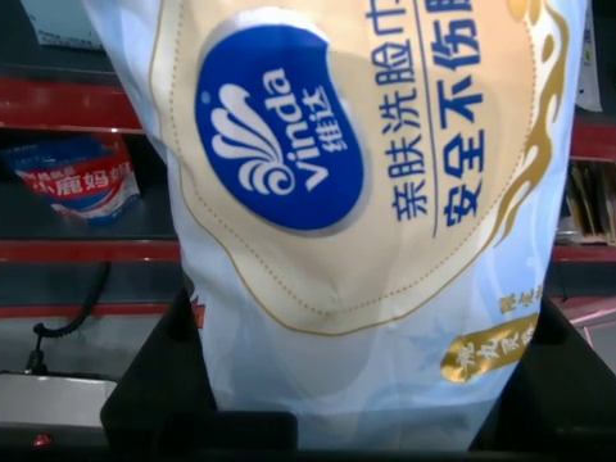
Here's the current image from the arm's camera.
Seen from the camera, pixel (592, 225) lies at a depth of 83.1 centimetres.
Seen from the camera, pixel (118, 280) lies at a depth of 105.0 centimetres.
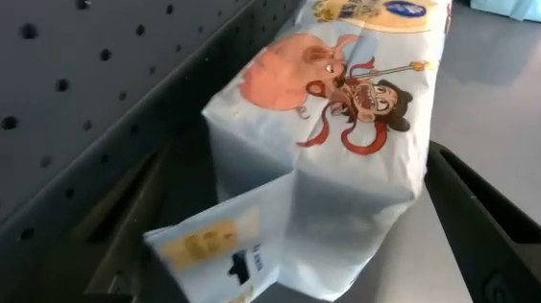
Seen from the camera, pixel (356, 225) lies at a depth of 10.5 centimetres.
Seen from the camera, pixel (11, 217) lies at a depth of 14.1 centimetres.
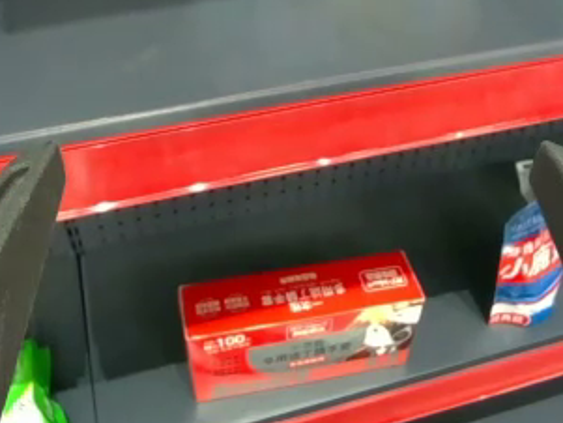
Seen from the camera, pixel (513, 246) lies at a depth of 65.1 centimetres.
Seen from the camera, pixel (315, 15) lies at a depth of 41.3 centimetres.
